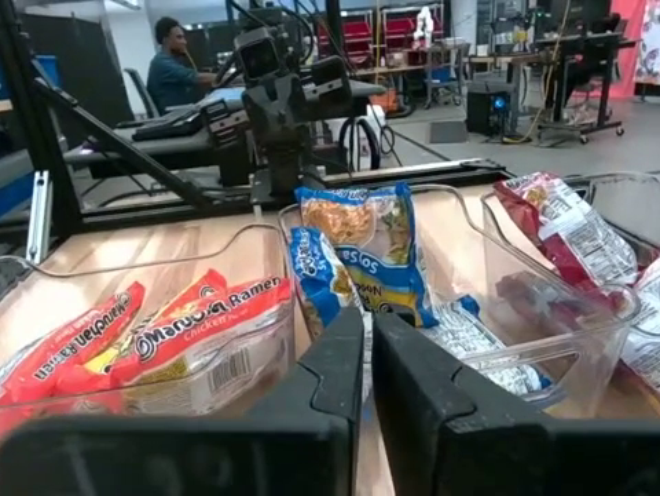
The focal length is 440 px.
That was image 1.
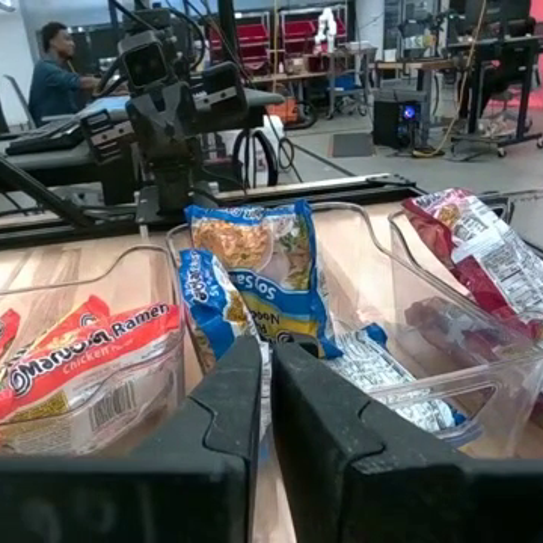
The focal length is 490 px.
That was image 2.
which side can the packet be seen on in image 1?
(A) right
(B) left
(A)

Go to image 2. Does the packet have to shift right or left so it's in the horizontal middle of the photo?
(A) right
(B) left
(B)

